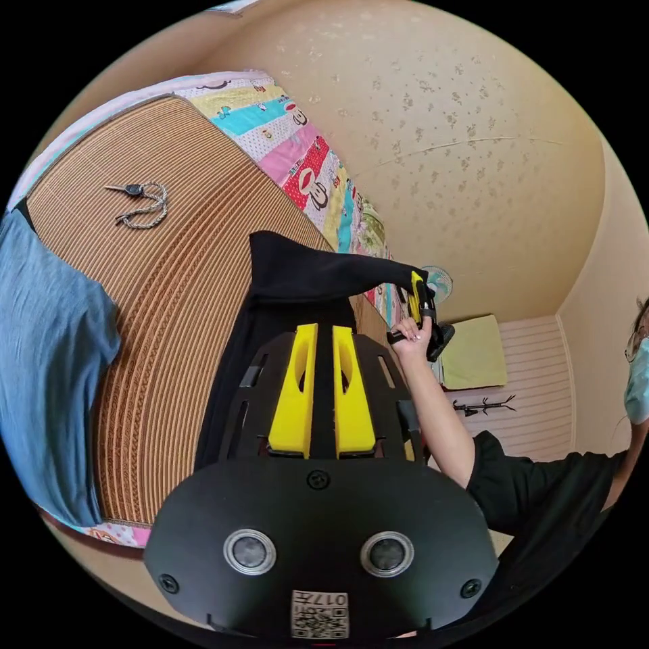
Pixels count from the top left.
Tell me the distance from the camera to pixel <478, 234>. Answer in meters. Format: JSON
Answer: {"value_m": 1.39}
Tell me the distance from the camera to pixel <445, 375>. Answer in meters. Format: JSON
Answer: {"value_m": 2.63}
Tell me the distance from the camera to pixel <362, 232>. Answer in meters. Format: JSON
Answer: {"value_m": 1.24}
Tell me the distance from the camera to pixel <216, 403>. Answer in meters. Format: JSON
Answer: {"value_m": 0.32}
Tell me the distance from the camera to pixel <173, 320>. Answer in meters. Format: JSON
Answer: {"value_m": 0.29}
Tell me the distance from the camera to pixel <467, 345>. Answer in meters. Format: JSON
Answer: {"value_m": 2.57}
From the camera, how far is pixel <307, 231> (meters)? Format: JSON
Answer: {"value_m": 0.67}
From pixel <216, 403>, how far is pixel <362, 232> (meters)? Format: JSON
Answer: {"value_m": 1.33}
